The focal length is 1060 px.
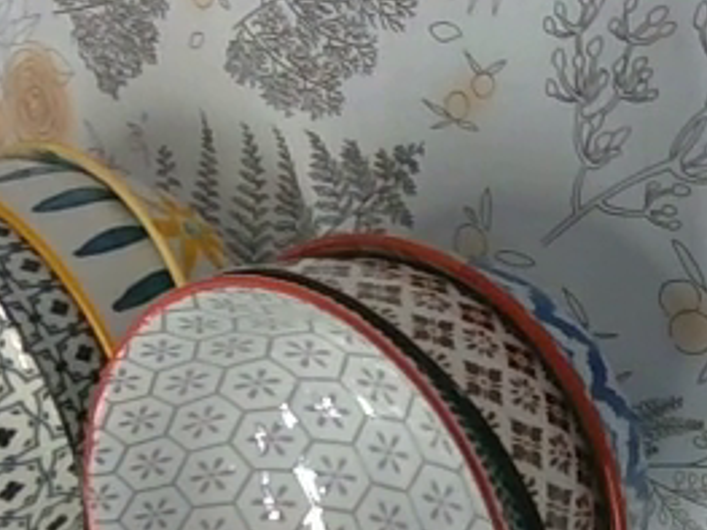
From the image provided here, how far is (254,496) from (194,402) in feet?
0.09

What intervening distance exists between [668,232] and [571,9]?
0.05 m

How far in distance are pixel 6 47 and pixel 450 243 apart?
204 mm

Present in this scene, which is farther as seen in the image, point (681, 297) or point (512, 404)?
point (681, 297)

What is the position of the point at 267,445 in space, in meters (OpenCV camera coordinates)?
(-0.020, 0.041, 0.239)

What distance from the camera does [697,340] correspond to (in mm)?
237

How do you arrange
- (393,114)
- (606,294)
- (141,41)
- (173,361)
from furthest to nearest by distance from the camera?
(141,41)
(393,114)
(606,294)
(173,361)

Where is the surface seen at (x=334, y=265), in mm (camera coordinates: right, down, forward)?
(-4, 0, 206)

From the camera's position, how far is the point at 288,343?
0.23 m

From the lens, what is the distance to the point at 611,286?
24.9cm

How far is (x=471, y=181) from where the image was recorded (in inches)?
10.64

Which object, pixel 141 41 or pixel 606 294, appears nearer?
pixel 606 294

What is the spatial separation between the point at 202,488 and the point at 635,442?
0.10 meters

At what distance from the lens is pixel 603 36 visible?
24.1cm

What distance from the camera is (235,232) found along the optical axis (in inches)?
13.04

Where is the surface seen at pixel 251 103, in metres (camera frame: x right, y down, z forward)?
(-0.030, -0.046, 0.317)

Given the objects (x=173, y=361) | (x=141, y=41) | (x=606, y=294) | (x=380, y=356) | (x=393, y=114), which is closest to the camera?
(x=380, y=356)

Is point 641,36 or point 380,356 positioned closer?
point 380,356

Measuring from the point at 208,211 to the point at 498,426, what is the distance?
181 millimetres

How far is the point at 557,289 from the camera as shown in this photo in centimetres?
25.9

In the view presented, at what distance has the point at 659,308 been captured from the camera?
0.24m

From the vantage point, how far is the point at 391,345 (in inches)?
7.12

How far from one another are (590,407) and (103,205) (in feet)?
0.46
